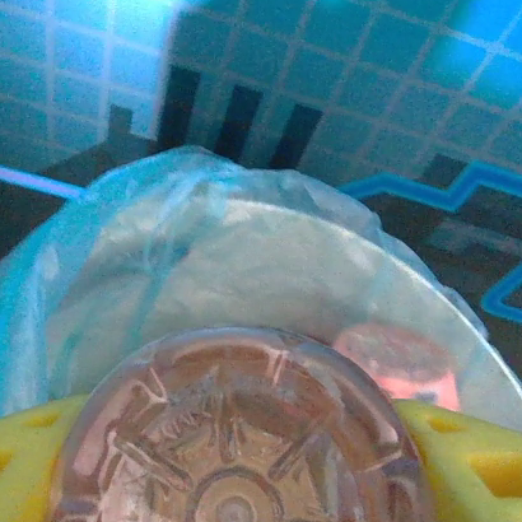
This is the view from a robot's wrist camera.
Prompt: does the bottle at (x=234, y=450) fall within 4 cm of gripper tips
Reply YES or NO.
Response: YES

